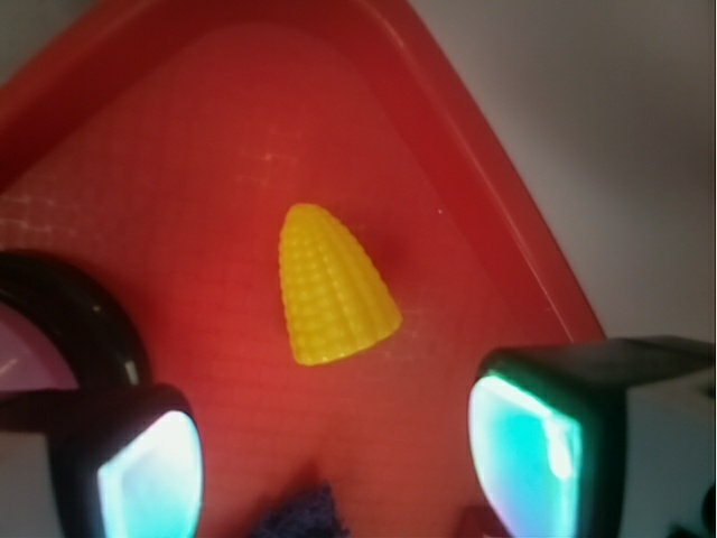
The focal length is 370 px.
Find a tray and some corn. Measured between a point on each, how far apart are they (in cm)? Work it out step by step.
Tray: at (165, 131), depth: about 10.9 cm
Corn: at (340, 307), depth: about 9.3 cm
Offset in the image plane: about 7.4 cm
Depth offset = 10.9 - 9.3 = 1.6 cm
Straight-line distance = sqrt(offset in the image plane^2 + depth offset^2) = sqrt(7.4^2 + 1.6^2) = 7.6 cm
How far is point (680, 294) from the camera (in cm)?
13.2
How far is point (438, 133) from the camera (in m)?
0.113
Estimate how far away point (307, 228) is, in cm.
9.9
